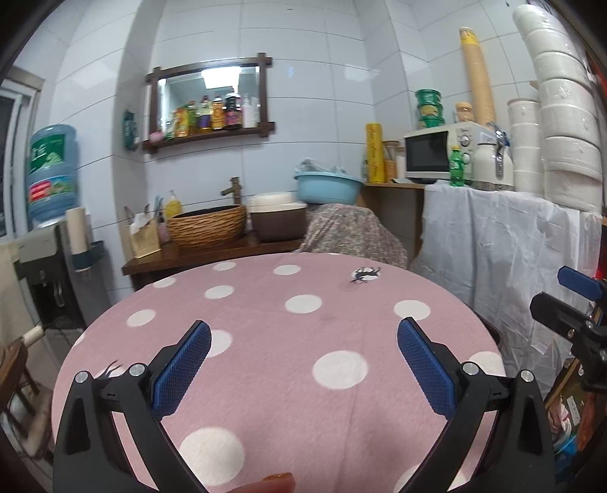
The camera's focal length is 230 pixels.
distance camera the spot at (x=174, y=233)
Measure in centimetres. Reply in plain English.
Approximately 86.1 cm.
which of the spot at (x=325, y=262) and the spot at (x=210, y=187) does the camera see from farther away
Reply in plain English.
The spot at (x=210, y=187), by depth.
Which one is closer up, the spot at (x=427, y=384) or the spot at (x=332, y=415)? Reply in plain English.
The closer one is the spot at (x=427, y=384).
